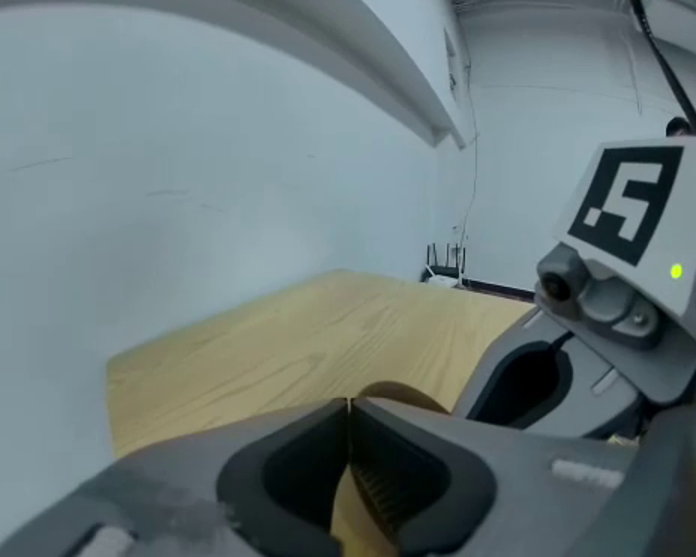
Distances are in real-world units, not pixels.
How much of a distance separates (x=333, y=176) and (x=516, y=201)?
189.3 centimetres

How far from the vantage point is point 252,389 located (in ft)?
0.742

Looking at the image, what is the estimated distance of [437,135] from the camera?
1.171 metres

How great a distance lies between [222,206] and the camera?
373mm

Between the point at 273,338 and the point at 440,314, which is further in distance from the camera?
the point at 440,314

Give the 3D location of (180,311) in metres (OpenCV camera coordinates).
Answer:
(-0.294, 0.058, 0.340)

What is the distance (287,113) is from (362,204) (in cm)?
36.7

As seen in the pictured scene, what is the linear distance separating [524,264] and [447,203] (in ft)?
3.315

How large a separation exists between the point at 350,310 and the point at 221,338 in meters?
0.226

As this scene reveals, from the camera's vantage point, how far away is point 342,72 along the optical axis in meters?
0.519

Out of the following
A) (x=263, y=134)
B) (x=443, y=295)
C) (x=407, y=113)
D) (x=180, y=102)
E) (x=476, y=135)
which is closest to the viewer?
(x=180, y=102)

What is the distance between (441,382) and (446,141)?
5.182ft

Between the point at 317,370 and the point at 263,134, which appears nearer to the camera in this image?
the point at 317,370

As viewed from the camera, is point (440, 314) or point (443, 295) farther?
point (443, 295)

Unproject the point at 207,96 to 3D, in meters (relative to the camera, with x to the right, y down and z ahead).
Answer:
(-0.241, -0.319, 0.292)

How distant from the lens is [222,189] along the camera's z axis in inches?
14.40

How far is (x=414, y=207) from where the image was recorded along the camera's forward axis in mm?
1068

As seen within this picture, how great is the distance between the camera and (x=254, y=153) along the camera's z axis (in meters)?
0.397

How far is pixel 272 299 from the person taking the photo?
1.467 feet

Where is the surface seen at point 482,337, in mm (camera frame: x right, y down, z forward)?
(215, 93, 328)

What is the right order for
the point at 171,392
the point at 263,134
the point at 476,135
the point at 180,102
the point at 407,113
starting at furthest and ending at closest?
1. the point at 476,135
2. the point at 407,113
3. the point at 263,134
4. the point at 180,102
5. the point at 171,392

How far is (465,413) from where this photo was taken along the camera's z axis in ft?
0.394

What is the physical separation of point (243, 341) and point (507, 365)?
12.50 inches
